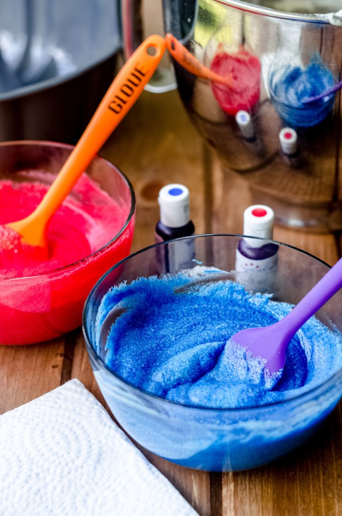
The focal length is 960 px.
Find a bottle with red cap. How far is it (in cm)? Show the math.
Pixel: (255, 246)
Edge pixels: (253, 271), (261, 204)
Size in pixels = sqrt((261 - 253)^2 + (271 - 204)^2) = 67 px
Real size: about 5.1 cm
Depth = focal length * real size / size in pixels = 960 * 5.1 / 67 = 73.1 cm
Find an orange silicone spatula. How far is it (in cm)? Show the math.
Pixel: (94, 136)
Edge pixels: (23, 241), (161, 37)
Size in pixels = sqrt((161 - 23)^2 + (241 - 37)^2) = 246 px
Real size: about 19.6 cm
Depth = focal length * real size / size in pixels = 960 * 19.6 / 246 = 76.5 cm
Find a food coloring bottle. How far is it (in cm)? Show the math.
Pixel: (175, 229)
Edge pixels: (174, 183), (176, 270)
Size in pixels = sqrt((176 - 174)^2 + (270 - 183)^2) = 87 px
Real size: about 7.0 cm
Depth = focal length * real size / size in pixels = 960 * 7.0 / 87 = 77.2 cm
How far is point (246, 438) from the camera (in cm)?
59.9
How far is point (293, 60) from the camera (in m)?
0.695
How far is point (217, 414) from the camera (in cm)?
58.3
